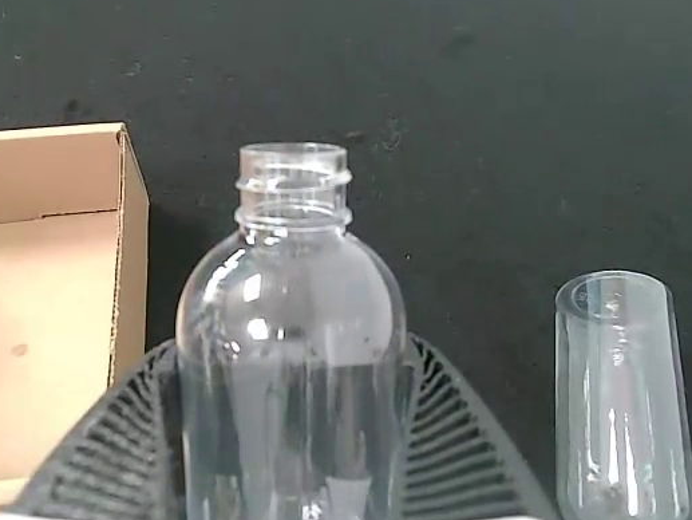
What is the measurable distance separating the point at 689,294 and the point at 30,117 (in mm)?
326

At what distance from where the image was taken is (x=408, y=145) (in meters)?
0.304

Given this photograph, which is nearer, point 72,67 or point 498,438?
point 498,438

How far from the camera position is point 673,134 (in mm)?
307

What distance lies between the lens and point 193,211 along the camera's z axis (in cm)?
28.3

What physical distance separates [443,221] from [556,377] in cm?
8.5

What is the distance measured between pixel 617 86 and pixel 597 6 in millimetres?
66

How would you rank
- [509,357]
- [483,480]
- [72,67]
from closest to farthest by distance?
1. [483,480]
2. [509,357]
3. [72,67]

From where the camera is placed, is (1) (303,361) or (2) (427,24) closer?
(1) (303,361)

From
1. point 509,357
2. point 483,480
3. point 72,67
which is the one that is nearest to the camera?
point 483,480

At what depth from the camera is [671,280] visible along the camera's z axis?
263 millimetres

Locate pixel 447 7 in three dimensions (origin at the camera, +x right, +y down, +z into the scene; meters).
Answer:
(0.059, -0.148, 0.360)

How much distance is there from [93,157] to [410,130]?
0.152 meters

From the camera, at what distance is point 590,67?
0.332 m

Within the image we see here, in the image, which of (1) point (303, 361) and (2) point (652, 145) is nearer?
(1) point (303, 361)

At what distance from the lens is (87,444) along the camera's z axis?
109 millimetres

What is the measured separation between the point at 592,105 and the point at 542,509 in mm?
266

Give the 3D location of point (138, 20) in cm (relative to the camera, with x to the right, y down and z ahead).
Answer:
(-12.3, -14.2, 35.6)

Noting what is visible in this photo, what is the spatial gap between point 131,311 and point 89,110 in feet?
0.488

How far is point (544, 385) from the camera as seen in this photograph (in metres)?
0.237

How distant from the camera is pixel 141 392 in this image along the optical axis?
0.407 feet

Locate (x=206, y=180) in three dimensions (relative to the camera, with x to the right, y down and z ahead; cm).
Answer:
(-6.8, -3.9, 29.2)

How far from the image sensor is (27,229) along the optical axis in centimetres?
27.2
